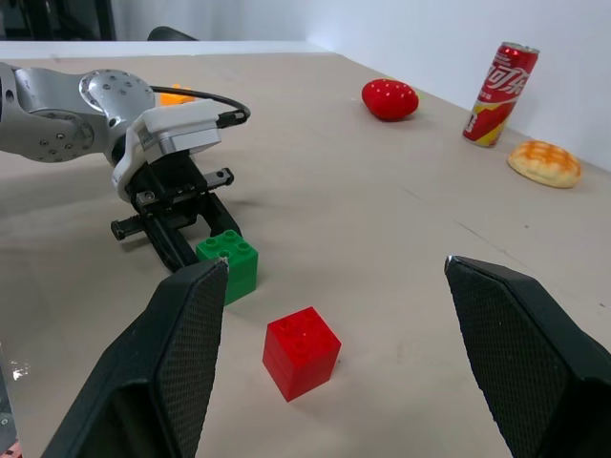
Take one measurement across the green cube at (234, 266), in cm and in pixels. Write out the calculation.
Real size ≈ 4.6 cm
Edges: (216, 235), (249, 292)
Size in pixels = √((249 − 216)² + (292 − 235)²) = 66 px
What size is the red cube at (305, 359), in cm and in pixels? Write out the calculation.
Real size ≈ 4.4 cm
Edges: (282, 319), (319, 384)
Size in pixels = √((319 − 282)² + (384 − 319)²) = 75 px
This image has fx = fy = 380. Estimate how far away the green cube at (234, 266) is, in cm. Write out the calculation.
Depth = focal length × real size / size in pixels = 380 × 4.6 / 66 = 26.5 cm
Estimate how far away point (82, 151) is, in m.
0.29
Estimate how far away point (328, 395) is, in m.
0.22
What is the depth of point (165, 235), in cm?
26.0
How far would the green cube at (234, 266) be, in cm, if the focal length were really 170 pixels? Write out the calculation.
Depth = focal length × real size / size in pixels = 170 × 4.6 / 66 = 11.8 cm
